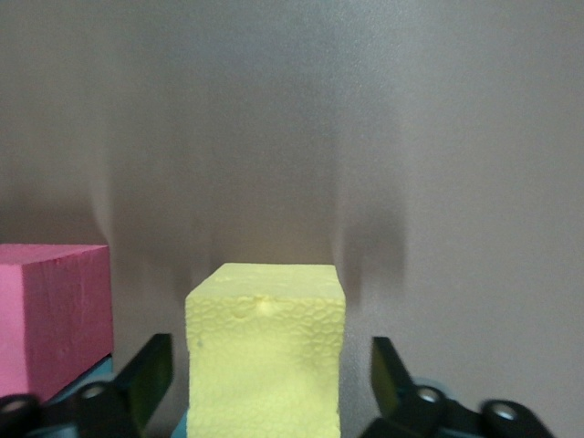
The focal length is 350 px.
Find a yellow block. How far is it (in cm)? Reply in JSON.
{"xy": [266, 323], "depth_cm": 12.5}
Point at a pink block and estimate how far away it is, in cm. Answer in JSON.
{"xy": [56, 294], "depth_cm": 15.1}
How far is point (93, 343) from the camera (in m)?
0.177
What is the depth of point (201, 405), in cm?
12.8
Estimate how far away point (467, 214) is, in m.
0.183
